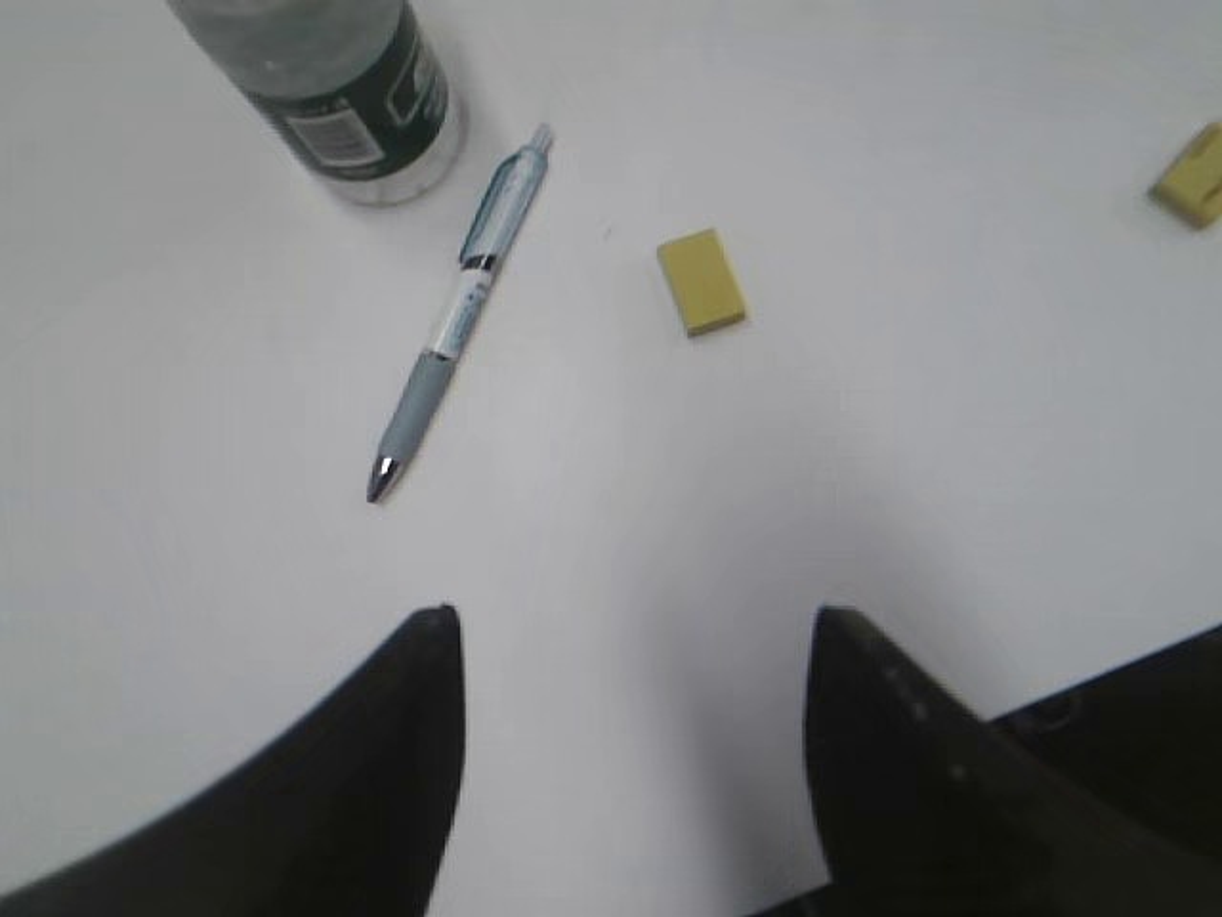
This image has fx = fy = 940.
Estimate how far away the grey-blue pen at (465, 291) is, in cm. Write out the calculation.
Physical size: about 14.6 cm
Opposite edges: (369, 501), (542, 125)
Apparent size = sqrt((542 - 369)^2 + (501 - 125)^2) = 414 px
Depth = focal length * physical size / apparent size = 940 * 14.6 / 414 = 33.1 cm
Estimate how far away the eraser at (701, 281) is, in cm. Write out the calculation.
Physical size: about 3.3 cm
Opposite edges: (685, 237), (719, 327)
Apparent size = sqrt((719 - 685)^2 + (327 - 237)^2) = 96 px
Depth = focal length * physical size / apparent size = 940 * 3.3 / 96 = 32.3 cm
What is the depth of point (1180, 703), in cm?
33.5
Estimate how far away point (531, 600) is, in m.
0.308
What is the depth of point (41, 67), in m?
0.363
